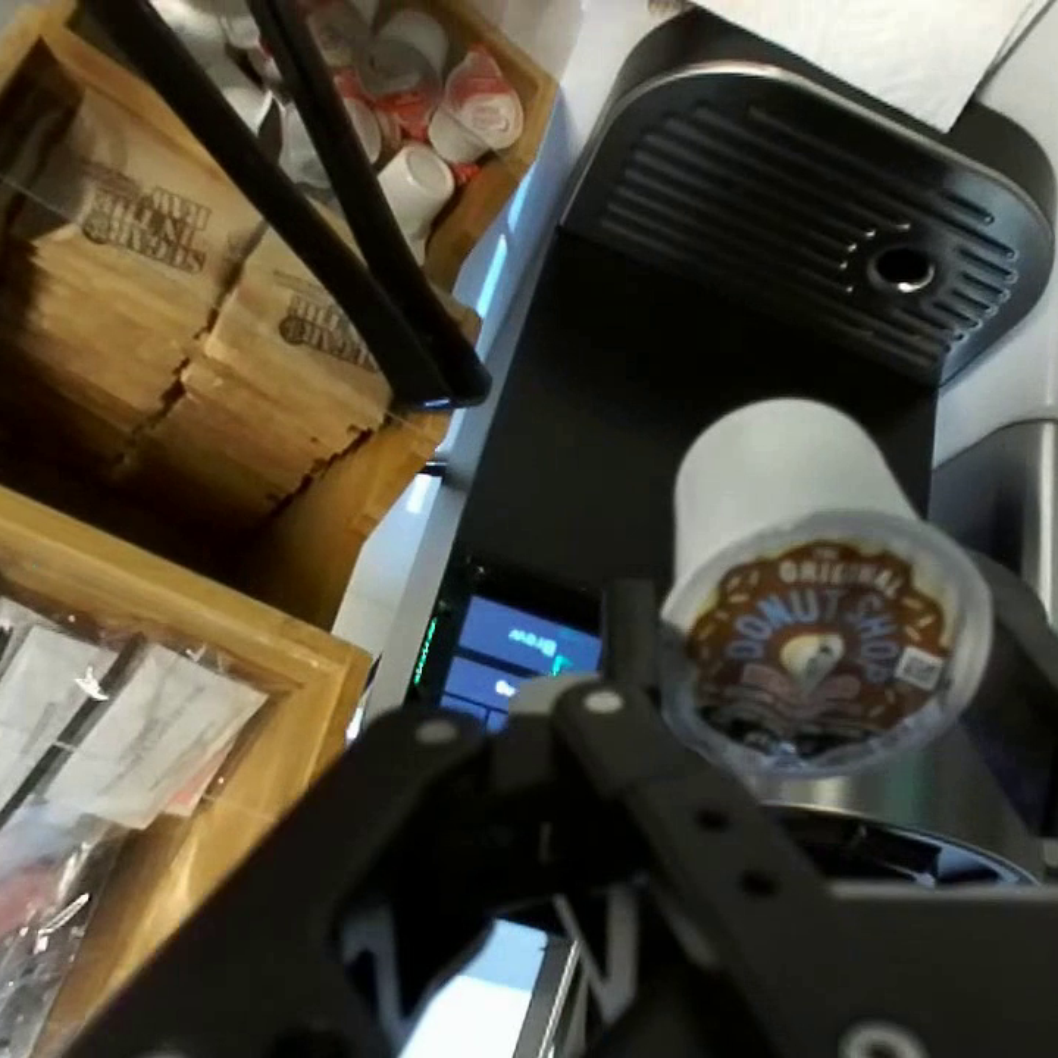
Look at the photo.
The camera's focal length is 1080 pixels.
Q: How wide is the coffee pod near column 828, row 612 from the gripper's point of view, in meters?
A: about 0.043 meters
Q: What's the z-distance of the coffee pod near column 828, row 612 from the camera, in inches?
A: about 5.9 inches
